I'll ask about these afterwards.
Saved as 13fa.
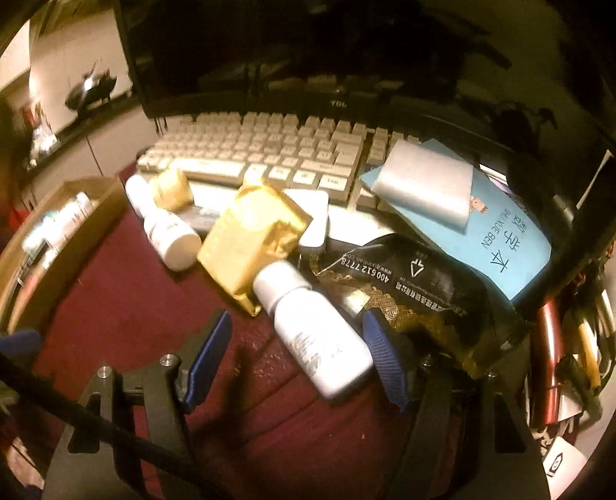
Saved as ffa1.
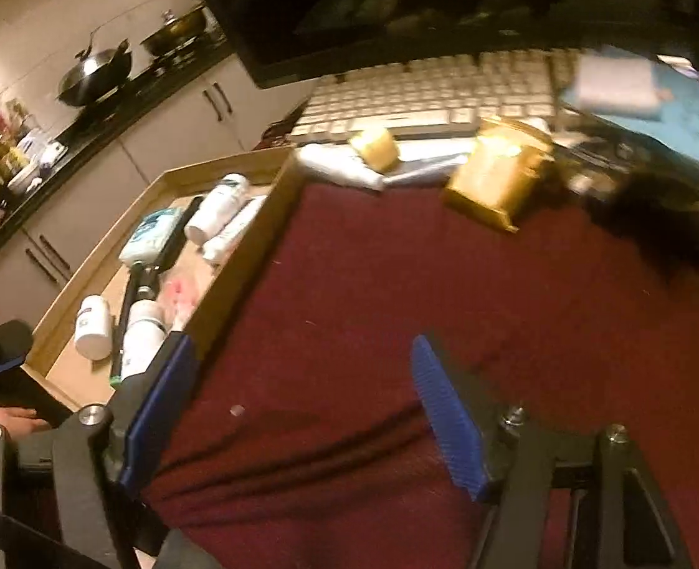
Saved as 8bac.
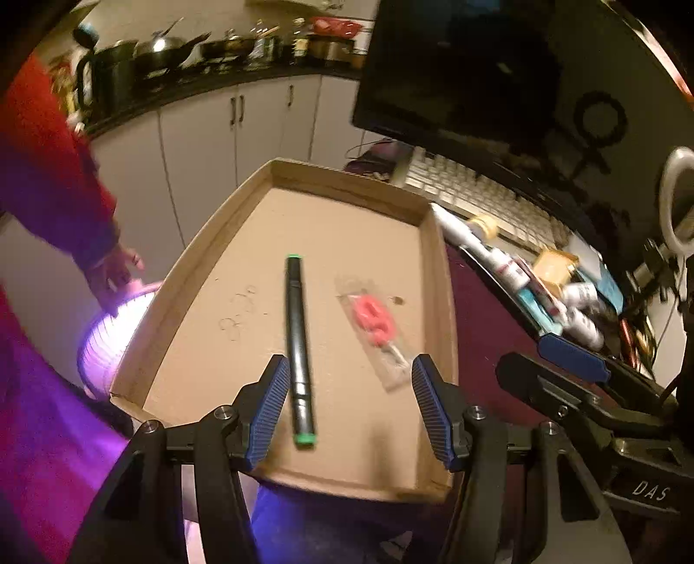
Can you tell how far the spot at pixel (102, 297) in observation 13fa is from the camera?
15.4 cm

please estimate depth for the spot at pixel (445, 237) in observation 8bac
31.4 cm

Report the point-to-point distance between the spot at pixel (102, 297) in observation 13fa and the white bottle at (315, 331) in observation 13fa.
18.5 cm

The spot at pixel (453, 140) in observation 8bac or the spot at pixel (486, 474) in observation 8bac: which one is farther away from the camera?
the spot at pixel (453, 140) in observation 8bac

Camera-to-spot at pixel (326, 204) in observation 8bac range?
30.4 cm

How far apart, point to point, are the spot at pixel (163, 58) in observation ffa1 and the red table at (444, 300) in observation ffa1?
152.1 cm

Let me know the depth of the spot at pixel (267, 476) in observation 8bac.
9.8 cm

